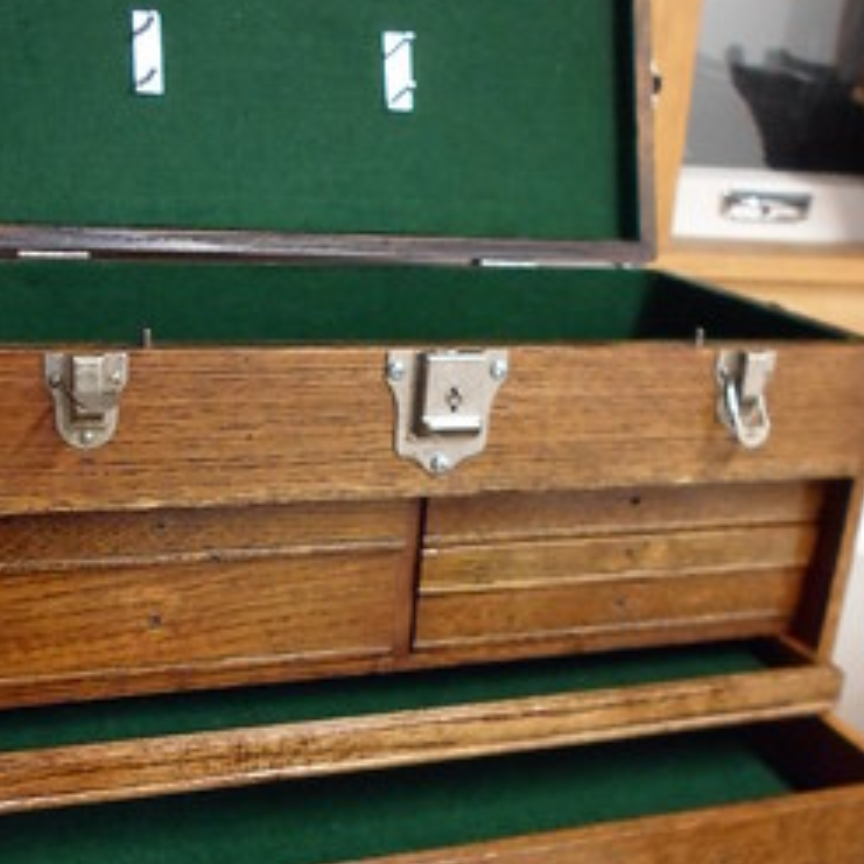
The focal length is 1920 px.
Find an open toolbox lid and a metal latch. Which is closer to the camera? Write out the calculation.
Open toolbox lid: at (225, 47), depth ≈ 114.8 cm
Metal latch: at (442, 404), depth ≈ 94.8 cm
Compare the depths: 94.8 < 114.8
Answer: metal latch
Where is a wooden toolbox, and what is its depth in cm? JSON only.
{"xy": [320, 498], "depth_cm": 95.1}
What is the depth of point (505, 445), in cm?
97.7
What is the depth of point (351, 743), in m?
0.948
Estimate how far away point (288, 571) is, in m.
0.980
